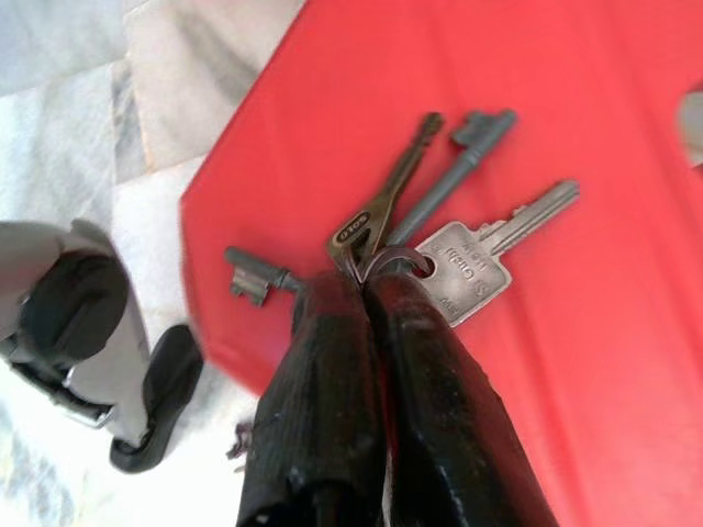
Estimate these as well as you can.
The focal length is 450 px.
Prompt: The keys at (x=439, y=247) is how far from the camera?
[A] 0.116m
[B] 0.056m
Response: A

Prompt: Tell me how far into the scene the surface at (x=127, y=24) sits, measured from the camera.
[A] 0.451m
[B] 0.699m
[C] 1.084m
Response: B

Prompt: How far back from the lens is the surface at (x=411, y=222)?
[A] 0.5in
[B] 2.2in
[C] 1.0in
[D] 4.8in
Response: D

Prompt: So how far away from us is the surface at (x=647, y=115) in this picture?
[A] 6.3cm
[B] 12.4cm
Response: B

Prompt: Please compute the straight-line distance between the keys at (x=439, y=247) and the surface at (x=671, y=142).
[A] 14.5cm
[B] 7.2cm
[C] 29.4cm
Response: B

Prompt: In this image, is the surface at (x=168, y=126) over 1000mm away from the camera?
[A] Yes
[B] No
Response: B

